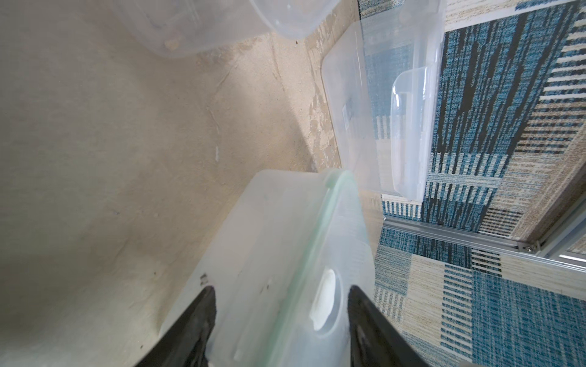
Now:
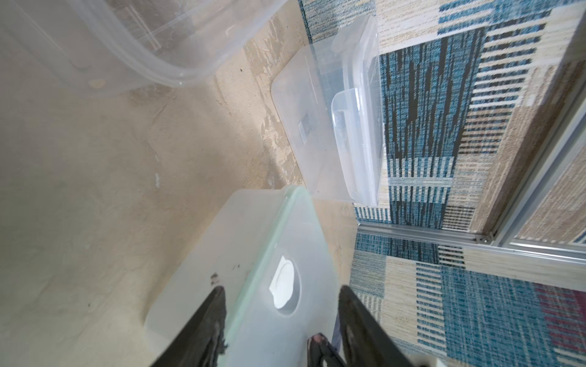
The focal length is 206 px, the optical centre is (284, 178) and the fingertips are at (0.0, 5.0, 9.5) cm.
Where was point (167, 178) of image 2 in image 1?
[225, 152]
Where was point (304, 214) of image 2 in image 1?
[348, 207]
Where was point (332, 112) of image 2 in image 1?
[391, 94]
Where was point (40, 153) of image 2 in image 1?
[119, 114]
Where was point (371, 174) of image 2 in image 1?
[424, 166]
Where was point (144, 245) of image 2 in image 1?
[202, 219]
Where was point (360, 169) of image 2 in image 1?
[412, 160]
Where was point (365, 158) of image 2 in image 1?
[421, 148]
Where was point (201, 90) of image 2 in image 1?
[260, 61]
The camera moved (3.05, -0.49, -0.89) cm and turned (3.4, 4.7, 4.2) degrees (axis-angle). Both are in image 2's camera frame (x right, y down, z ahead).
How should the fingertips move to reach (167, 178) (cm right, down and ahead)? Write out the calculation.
Match in image 1: (225, 152)
Lens distortion: small
With the camera's turn undone = (225, 152) rotated by (-3.4, -4.7, -4.2) degrees = (205, 169)
Parallax in x = 205 − 167 = 38 px
Pixels from centre = 205 − 284 = -79 px
Depth = (focal length × move right − pixels from centre × move ahead) ÷ parallax = (206 × 3.05 − (-79) × (-0.89)) ÷ 38 = (628.3 − 70.31) ÷ 38 = 557.99 ÷ 38 = 14.7 cm
Right of the camera = (x − centre x) × depth ÷ focal length = (167 − 284) × 14.7 ÷ 206 = -8.3 cm
Down from the camera = (y − centre y) × depth ÷ focal length = (178 − 178) × 14.7 ÷ 206 = 0.0 cm
From the fingertips = (right, down, depth) − fingertips = (-8.3, 0.0, 14.7) − (0.0, 5.0, 9.5) = (-8.3, -5.0, 5.2) cm
Would the fingertips close on that exact spot? no
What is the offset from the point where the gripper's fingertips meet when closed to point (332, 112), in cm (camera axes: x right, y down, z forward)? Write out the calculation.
Match in image 1: (391, 94)
Lens distortion: small
With the camera's turn undone = (391, 94) rotated by (-3.4, -4.7, -4.2) degrees = (363, 104)
Parallax in x = 363 − 332 = 31 px
Pixels from centre = 363 − 284 = 79 px
Depth = (focal length × move right − pixels from centre × move ahead) ÷ parallax = (206 × 3.05 − 79 × (-0.89)) ÷ 31 = (628.3 − (-70.31)) ÷ 31 = 698.61 ÷ 31 = 22.5 cm
Right of the camera ≈ 5.3 cm
Down from the camera ≈ -6.7 cm
From the fingertips = (right, down, depth) − fingertips = (5.3, -6.7, 22.5) − (0.0, 5.0, 9.5) = (5.3, -11.7, 13.0) cm
Would the fingertips close on that exact spot? no
